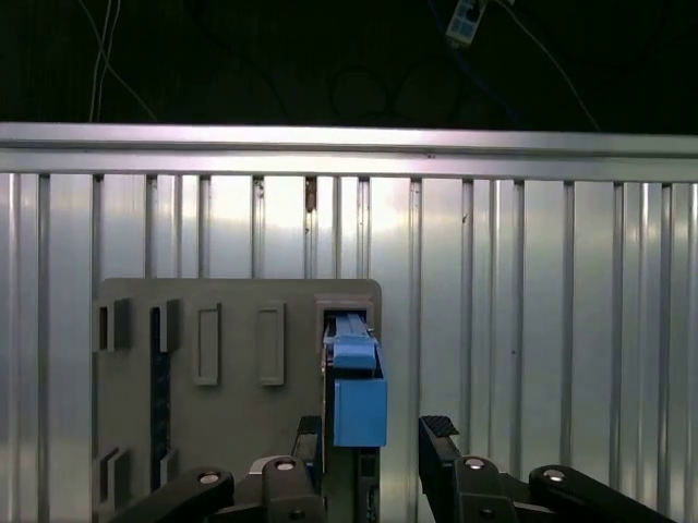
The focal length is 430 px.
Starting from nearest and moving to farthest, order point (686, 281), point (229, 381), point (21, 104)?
point (229, 381) < point (686, 281) < point (21, 104)

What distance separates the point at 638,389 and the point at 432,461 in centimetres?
29.2

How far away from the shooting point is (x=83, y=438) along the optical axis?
1.058 feet

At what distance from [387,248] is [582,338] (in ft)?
0.55

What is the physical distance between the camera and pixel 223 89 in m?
1.13

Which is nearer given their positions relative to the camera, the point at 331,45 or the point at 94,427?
the point at 94,427

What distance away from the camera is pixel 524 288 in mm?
332

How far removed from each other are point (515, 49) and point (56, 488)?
1306 mm

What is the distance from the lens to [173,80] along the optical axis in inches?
44.60

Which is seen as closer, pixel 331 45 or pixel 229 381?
pixel 229 381

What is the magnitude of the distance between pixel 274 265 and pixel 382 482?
0.18 m

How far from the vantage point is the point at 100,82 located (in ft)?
3.71

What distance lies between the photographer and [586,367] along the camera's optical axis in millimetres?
336

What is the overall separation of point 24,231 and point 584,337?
1.426ft

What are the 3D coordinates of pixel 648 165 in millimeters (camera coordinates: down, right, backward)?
(-79, 236, -335)

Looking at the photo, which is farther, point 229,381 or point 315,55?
point 315,55

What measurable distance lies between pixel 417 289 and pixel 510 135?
13.8 centimetres

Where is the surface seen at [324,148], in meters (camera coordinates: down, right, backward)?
(-0.089, -0.017, -0.328)

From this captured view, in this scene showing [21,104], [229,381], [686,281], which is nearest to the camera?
[229,381]

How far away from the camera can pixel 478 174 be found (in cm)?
33.1

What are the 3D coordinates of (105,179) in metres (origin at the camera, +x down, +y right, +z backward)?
(-0.066, -0.181, -0.322)

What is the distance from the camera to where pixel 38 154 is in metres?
0.32

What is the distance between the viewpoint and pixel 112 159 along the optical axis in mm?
322
